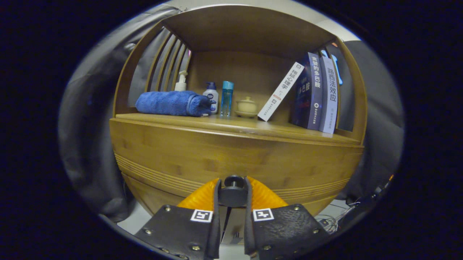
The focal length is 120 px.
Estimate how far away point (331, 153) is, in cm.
13.6
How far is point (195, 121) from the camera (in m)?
0.150
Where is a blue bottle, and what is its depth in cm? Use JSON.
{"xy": [227, 89], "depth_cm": 37.6}
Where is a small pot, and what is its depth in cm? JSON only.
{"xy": [246, 105], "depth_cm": 37.1}
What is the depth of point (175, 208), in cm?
6.4
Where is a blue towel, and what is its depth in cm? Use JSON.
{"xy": [175, 103], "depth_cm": 20.0}
